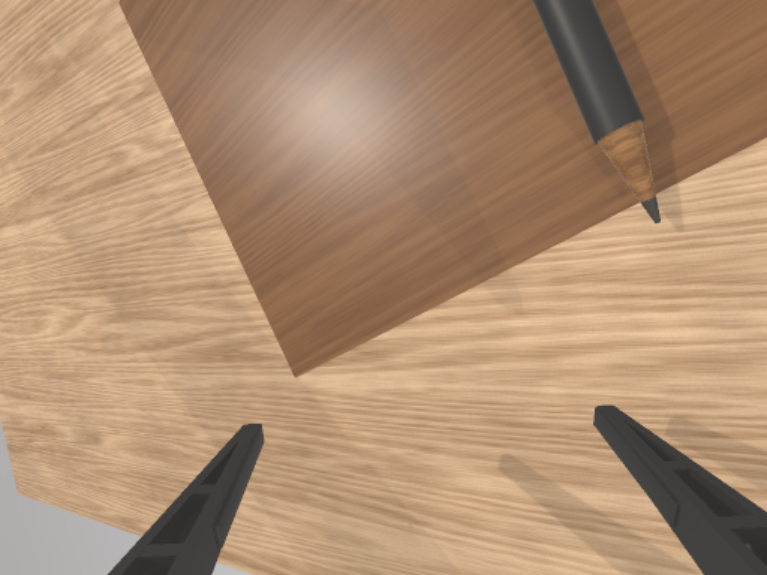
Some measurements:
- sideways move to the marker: 53 millimetres right
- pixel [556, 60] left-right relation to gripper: right
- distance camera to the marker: 134 millimetres
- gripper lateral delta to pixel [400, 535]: 5 millimetres left
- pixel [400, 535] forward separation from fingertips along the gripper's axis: 49 millimetres
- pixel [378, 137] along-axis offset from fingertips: 82 millimetres
